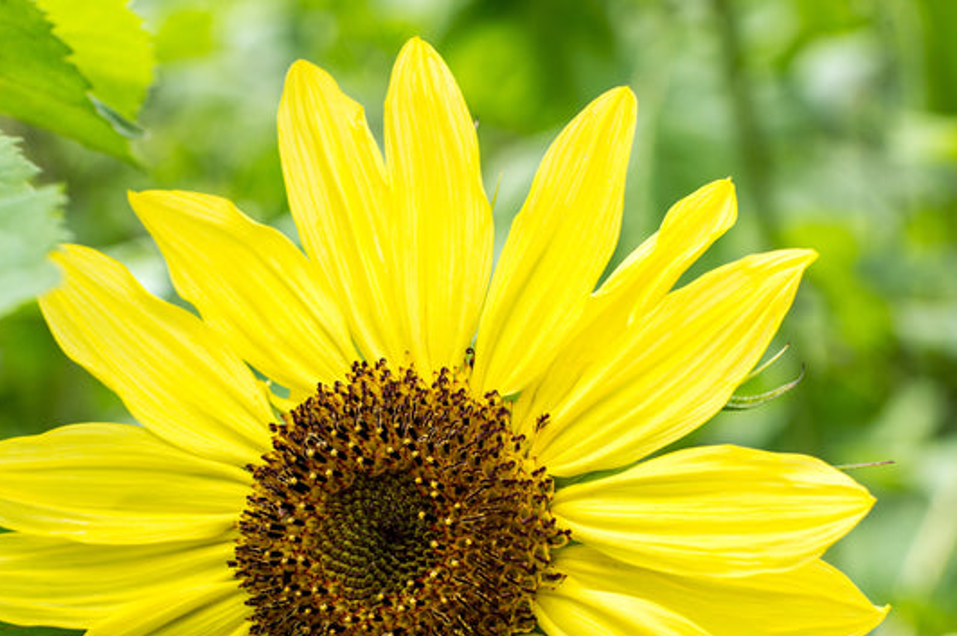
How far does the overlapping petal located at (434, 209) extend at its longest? 4.7 cm
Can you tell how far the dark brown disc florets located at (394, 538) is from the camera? 33.3 cm
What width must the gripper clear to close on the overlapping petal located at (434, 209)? 1.4 cm
